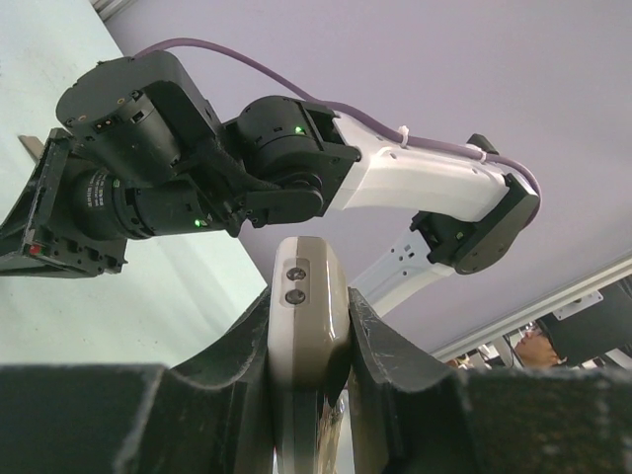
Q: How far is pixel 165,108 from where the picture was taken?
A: ~21.0 centimetres.
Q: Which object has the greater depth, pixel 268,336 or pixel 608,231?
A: Pixel 608,231.
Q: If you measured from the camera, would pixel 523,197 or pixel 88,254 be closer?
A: Pixel 88,254.
